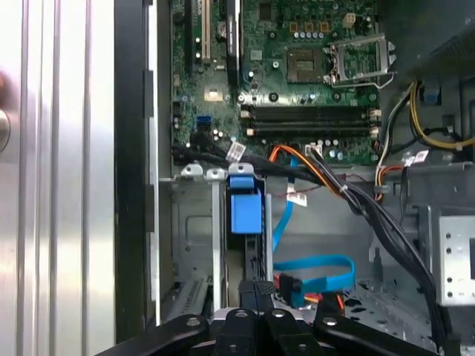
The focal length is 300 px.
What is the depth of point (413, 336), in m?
0.232
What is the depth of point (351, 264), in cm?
20.8
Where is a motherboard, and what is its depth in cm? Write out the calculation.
Pixel: (271, 73)
Edges: (172, 82), (375, 82)
Apparent size = 375 - 172 = 203 px
Physical size ≈ 23.5 cm
Depth = focal length × physical size / apparent size = 300 × 23.5 / 203 = 34.7 cm
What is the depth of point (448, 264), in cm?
20.0
